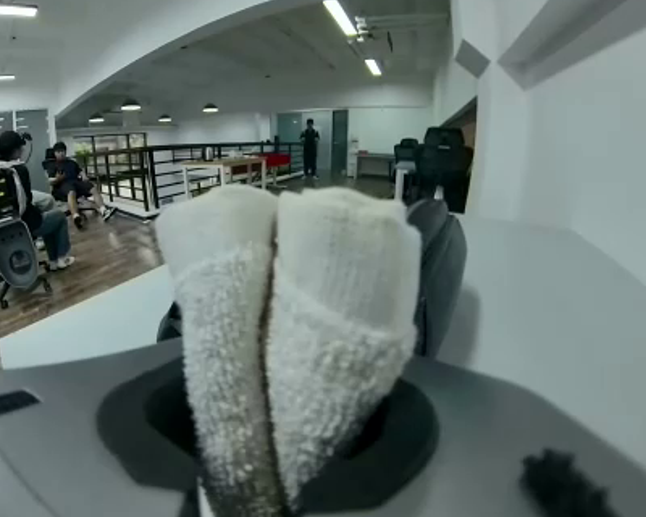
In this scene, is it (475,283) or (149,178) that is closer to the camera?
(475,283)

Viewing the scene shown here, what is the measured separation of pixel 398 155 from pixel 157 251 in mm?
3774

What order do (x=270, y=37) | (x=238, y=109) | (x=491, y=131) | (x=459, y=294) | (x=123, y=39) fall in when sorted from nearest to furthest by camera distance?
(x=459, y=294), (x=491, y=131), (x=123, y=39), (x=270, y=37), (x=238, y=109)

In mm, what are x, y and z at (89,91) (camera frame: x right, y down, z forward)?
(-3927, -2738, 2330)

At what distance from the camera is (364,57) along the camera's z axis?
153.76 inches

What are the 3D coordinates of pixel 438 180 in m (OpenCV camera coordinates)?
(1.032, -0.648, 2.022)

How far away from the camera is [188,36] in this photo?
5.016 ft

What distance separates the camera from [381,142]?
17.741 ft

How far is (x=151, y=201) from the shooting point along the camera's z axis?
9.502ft

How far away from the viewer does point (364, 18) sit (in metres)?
2.394

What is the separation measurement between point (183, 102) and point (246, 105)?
5.087ft

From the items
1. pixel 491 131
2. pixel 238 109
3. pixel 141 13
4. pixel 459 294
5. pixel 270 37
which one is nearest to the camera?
pixel 459 294

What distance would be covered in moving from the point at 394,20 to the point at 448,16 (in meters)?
0.730

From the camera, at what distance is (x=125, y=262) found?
5.769ft

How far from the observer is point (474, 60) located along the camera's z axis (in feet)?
3.619

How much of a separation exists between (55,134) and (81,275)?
18.432 ft

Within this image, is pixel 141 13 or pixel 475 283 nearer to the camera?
pixel 475 283

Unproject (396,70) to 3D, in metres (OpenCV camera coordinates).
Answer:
(1.874, -4.165, 4.558)

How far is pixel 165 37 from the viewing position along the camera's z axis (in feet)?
5.079

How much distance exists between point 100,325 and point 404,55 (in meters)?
6.382

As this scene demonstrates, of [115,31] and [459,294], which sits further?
[115,31]

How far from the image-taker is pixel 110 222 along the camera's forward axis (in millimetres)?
2587

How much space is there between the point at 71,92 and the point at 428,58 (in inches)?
300.10
